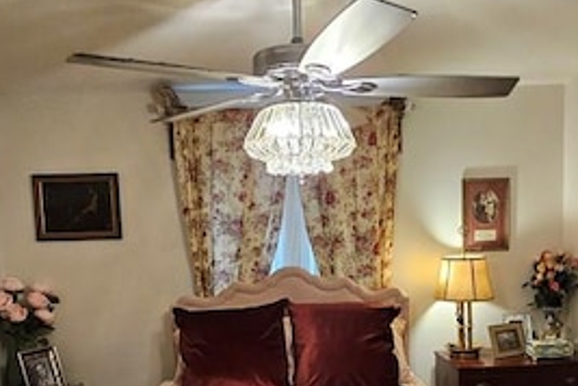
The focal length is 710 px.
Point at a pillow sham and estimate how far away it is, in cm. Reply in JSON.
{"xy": [232, 354], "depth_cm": 341.7}
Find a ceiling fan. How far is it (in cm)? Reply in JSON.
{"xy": [310, 61], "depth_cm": 221.2}
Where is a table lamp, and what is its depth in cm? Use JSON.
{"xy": [464, 291], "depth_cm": 373.1}
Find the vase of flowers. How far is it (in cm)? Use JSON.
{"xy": [18, 324], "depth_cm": 372.5}
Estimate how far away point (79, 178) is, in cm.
388.3
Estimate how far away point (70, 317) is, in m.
3.962
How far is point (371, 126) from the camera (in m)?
3.901
